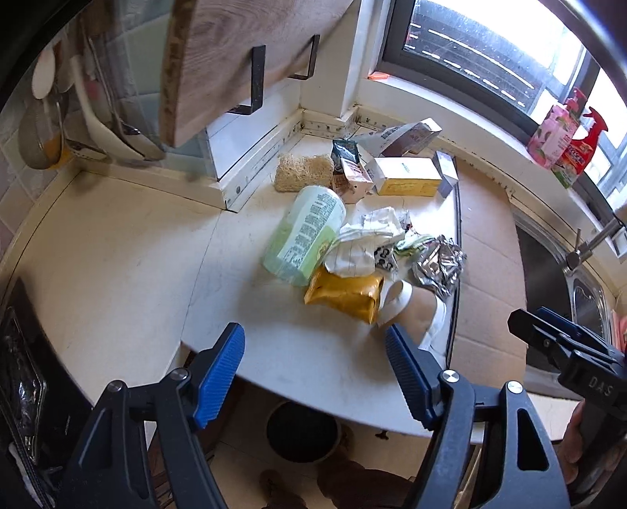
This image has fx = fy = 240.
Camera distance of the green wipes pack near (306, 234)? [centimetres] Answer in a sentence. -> That's 24.6 centimetres.
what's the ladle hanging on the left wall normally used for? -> scooping and serving liquids
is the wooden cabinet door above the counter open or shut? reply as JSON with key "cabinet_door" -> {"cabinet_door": "shut"}
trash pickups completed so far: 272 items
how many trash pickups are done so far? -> 272 items
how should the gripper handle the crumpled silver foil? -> pinch gently, it deforms and may tear
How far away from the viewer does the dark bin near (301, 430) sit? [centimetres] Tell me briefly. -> 74.1 centimetres or so.
